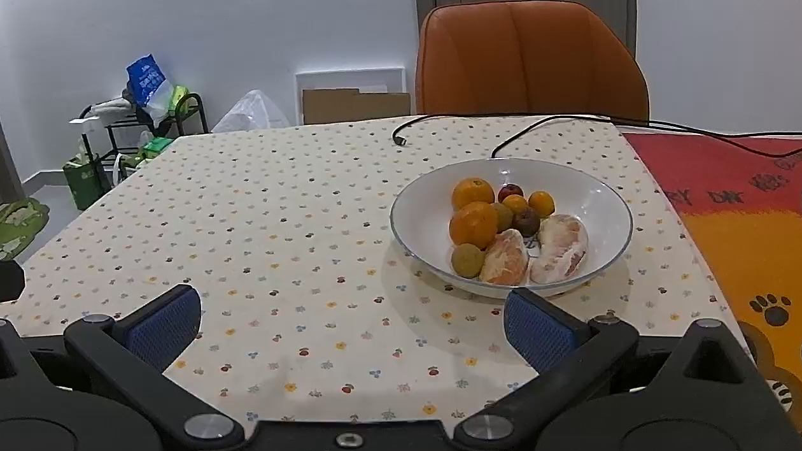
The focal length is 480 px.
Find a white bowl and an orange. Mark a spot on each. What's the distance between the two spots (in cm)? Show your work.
White bowl: at (422, 211), depth: about 43.4 cm
Orange: at (471, 225), depth: about 38.0 cm
Difference across the image: about 3.4 cm
Depth difference = 43.4 - 38.0 = 5.4 cm
Distance = sqrt(difference across the image^2 + depth difference^2) = sqrt(3.4^2 + 5.4^2) = 6.4 cm
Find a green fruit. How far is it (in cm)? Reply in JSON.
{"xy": [468, 260], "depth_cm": 35.6}
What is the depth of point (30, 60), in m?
2.211
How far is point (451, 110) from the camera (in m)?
0.749
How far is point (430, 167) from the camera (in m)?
0.563
